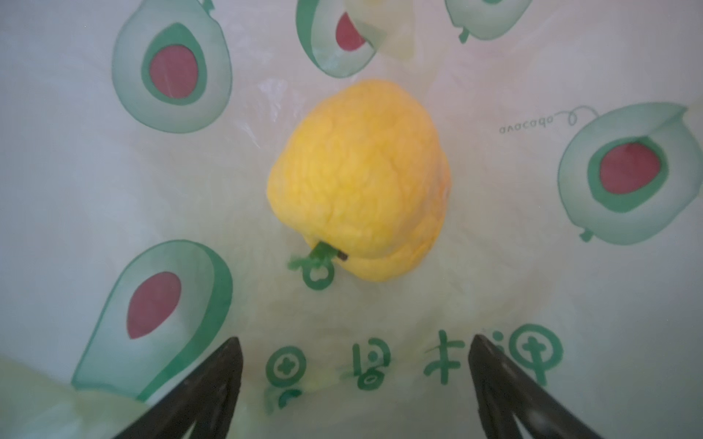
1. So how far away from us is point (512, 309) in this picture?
11.5 centimetres
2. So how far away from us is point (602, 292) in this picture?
11.8 centimetres
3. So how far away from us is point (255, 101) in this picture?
13.7 centimetres
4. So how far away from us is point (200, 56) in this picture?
14.4 centimetres
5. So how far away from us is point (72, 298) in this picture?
11.4 centimetres
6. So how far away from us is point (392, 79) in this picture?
14.1 centimetres
